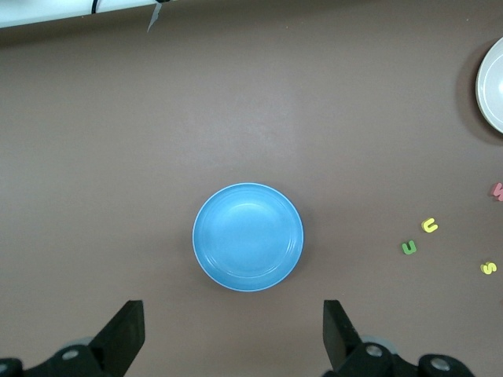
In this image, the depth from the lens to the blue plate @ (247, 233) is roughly 56.3 centimetres.
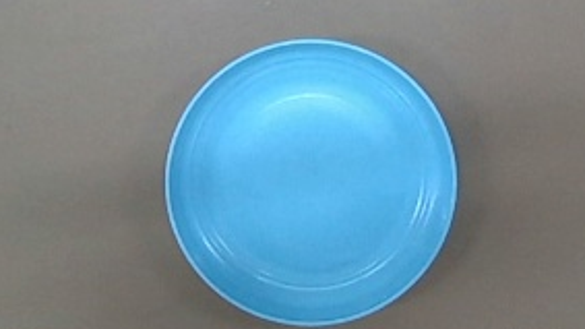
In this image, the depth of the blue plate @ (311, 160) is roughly 56.3 centimetres.
